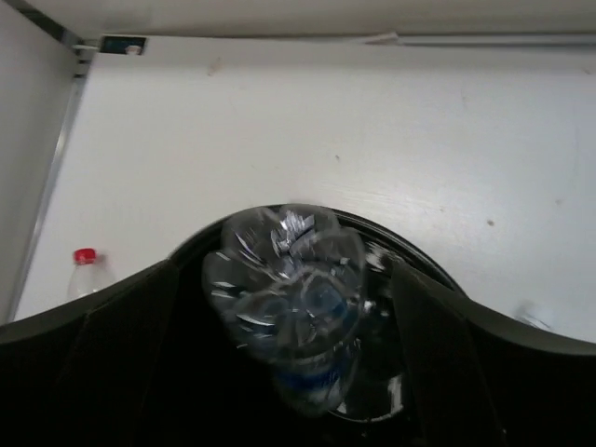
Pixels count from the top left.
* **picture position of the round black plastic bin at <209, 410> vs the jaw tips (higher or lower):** lower
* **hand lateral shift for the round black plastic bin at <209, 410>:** 6.9 centimetres left
